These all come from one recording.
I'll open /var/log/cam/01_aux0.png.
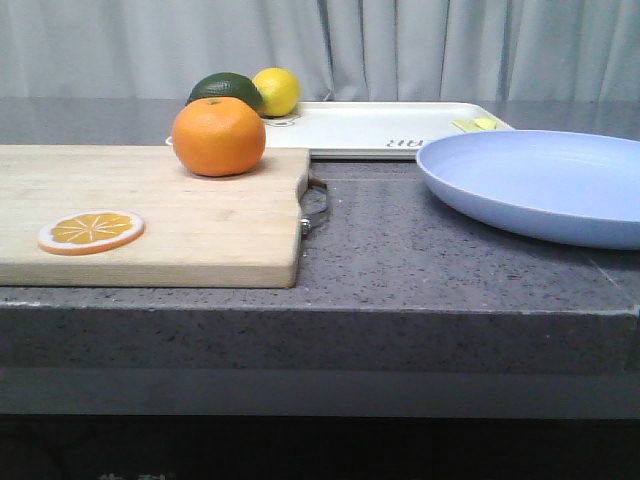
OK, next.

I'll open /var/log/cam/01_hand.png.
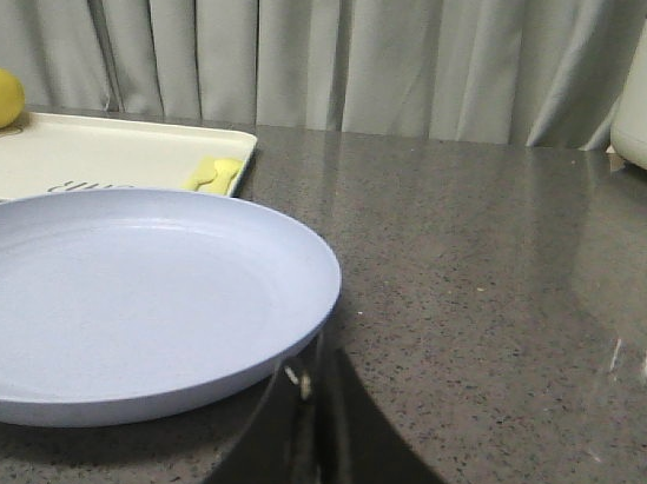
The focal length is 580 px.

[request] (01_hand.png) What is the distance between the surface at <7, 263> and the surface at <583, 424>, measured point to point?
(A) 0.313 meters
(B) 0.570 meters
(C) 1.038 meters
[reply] A
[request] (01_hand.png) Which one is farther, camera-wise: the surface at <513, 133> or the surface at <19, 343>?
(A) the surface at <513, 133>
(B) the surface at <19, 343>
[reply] A
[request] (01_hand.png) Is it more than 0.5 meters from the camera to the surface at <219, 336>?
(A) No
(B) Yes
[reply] A
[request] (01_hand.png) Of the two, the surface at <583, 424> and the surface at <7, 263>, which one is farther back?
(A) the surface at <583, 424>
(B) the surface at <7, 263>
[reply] B
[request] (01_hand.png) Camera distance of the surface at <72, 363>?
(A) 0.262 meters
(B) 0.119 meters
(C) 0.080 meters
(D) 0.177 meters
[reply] A
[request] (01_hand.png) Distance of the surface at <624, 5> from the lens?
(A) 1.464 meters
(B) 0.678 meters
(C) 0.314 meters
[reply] B
